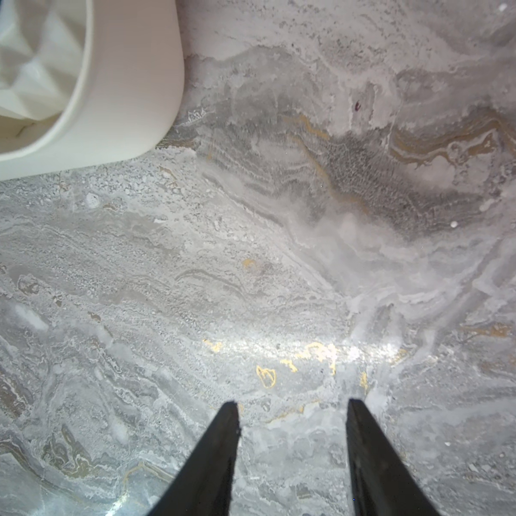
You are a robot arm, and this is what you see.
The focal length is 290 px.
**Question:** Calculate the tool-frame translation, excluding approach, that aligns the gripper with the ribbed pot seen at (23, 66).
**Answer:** 103 mm left and 98 mm up

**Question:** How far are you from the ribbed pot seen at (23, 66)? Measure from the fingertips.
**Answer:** 157 mm

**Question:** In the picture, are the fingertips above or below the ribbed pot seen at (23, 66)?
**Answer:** below

